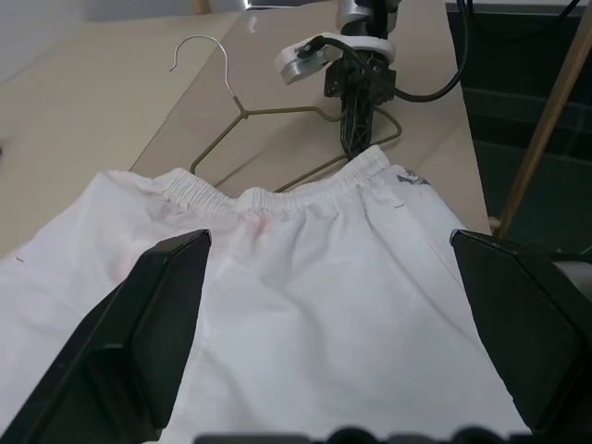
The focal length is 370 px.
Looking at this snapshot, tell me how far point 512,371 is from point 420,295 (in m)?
0.18

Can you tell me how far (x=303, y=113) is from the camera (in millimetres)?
444

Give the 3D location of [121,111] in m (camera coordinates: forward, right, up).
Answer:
(0.519, -0.244, 0.162)

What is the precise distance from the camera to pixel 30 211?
39.5 centimetres

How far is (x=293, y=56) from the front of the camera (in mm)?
331

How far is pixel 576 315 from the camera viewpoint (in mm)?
62

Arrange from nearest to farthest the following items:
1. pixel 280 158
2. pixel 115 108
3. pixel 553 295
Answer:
pixel 553 295, pixel 280 158, pixel 115 108

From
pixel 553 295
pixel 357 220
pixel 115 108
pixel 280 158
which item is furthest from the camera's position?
pixel 115 108

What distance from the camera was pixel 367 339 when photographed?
0.791ft

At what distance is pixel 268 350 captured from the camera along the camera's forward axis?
0.802 feet

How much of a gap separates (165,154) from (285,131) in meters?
0.15

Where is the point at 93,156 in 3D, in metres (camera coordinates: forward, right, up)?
(0.451, -0.247, 0.084)

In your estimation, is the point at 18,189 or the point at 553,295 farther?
the point at 18,189

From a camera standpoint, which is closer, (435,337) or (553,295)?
(553,295)

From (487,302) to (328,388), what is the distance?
16.2 centimetres

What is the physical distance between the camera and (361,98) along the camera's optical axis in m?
0.35

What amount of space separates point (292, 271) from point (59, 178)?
330 millimetres

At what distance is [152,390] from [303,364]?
18.3cm

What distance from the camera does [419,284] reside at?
0.851ft

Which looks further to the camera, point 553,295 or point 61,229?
point 61,229

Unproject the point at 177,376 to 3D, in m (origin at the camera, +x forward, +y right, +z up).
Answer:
(0.078, -0.025, -0.033)

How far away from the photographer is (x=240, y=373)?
0.23 metres

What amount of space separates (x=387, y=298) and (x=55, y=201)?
1.216ft
